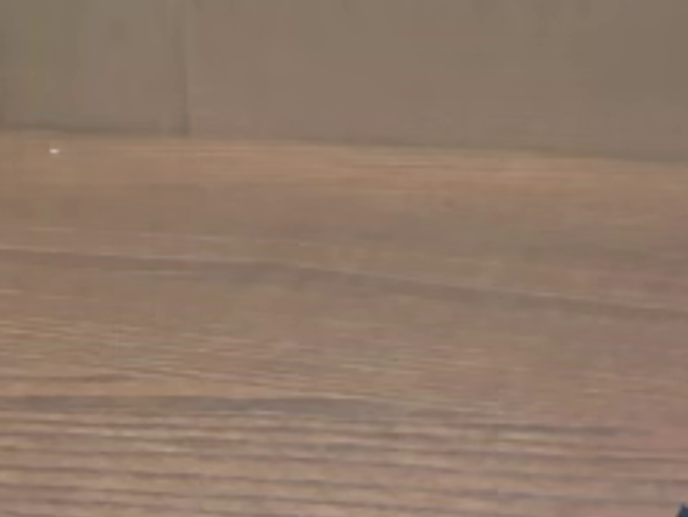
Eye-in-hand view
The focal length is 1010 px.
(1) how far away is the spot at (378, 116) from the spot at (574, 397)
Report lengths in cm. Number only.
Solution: 26.0
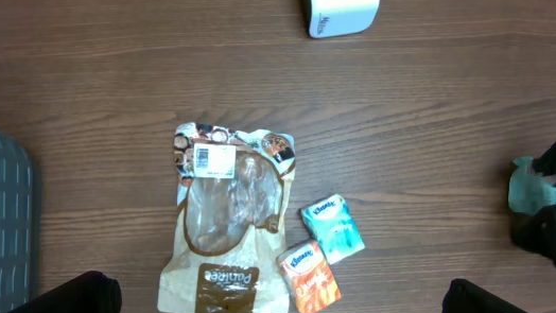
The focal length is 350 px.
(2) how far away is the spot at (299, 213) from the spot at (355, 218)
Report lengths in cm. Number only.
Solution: 7.3
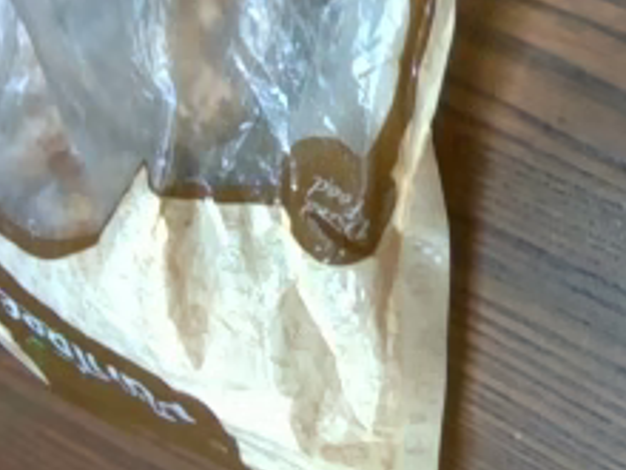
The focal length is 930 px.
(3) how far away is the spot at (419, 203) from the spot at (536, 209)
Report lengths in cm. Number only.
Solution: 2.0
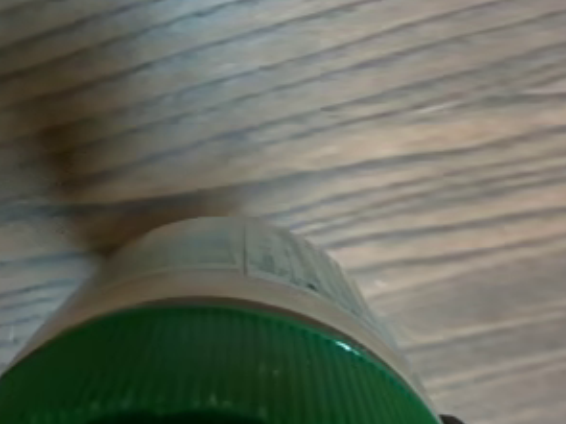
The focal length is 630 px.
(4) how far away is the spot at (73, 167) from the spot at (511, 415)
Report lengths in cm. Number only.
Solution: 16.6
